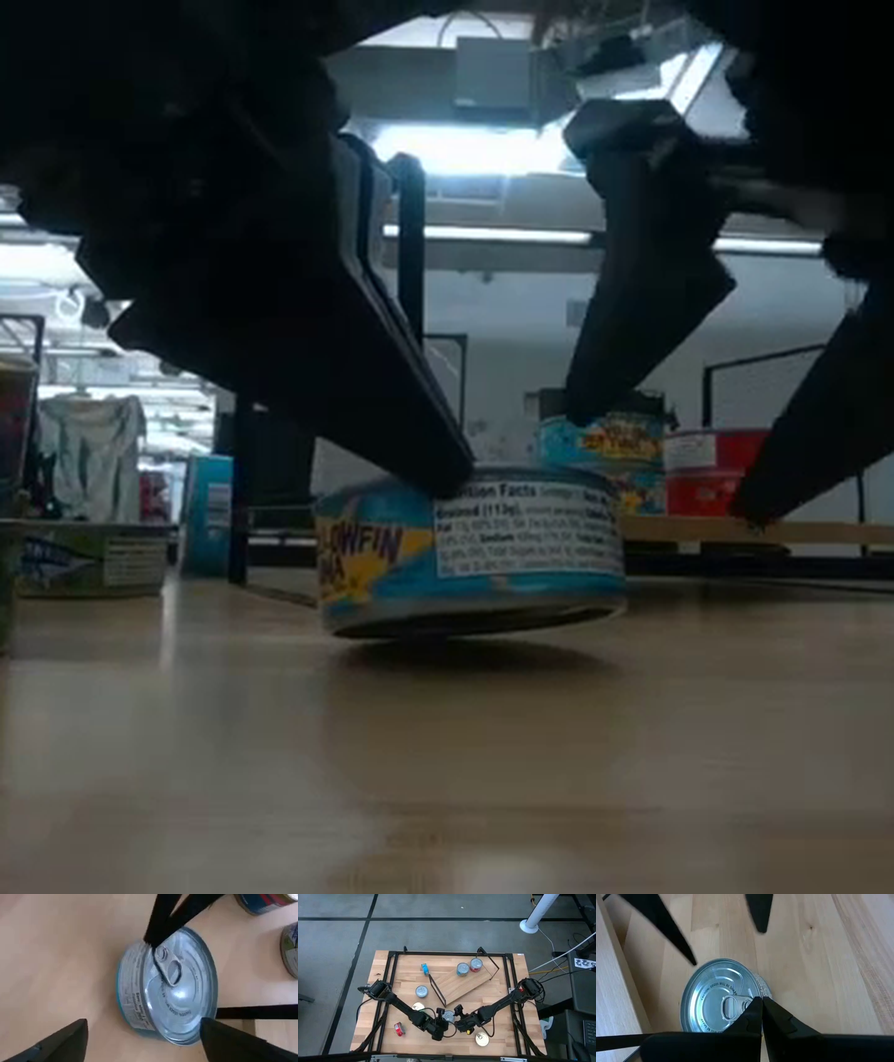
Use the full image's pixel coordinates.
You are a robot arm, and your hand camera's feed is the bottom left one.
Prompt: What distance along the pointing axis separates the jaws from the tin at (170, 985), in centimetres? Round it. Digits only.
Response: 3

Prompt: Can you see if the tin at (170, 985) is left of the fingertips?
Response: no

